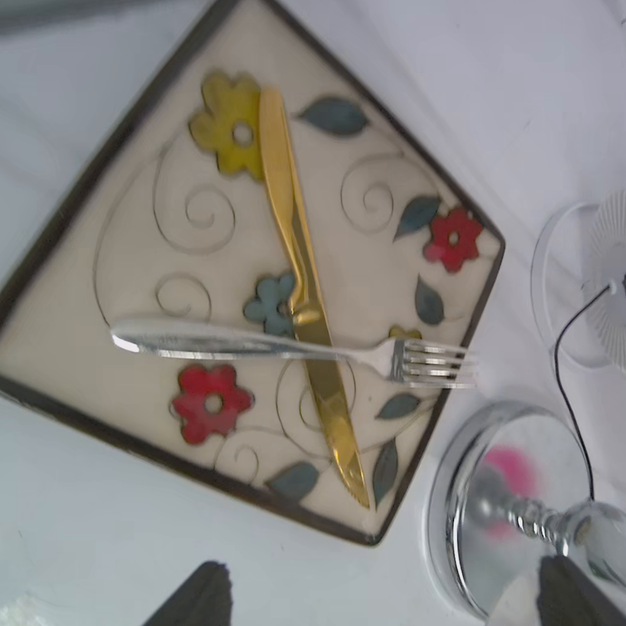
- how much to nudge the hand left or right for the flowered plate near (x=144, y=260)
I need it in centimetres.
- left by 10.1 cm
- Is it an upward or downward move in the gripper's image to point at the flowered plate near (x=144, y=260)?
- up
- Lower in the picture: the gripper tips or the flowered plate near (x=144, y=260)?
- the gripper tips
